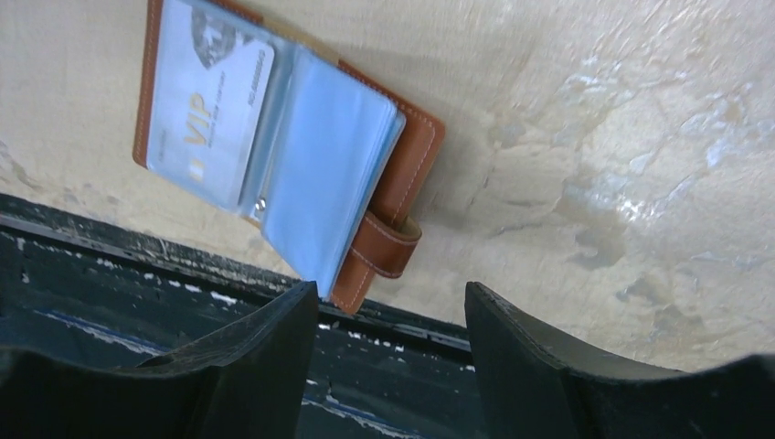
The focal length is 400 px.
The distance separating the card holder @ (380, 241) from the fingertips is 24mm.
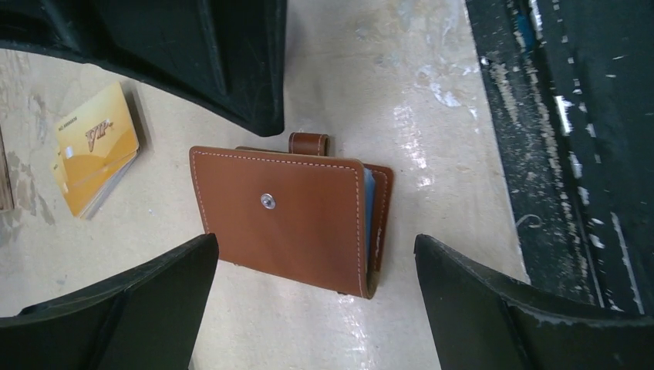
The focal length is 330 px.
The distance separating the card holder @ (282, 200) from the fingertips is 30mm.
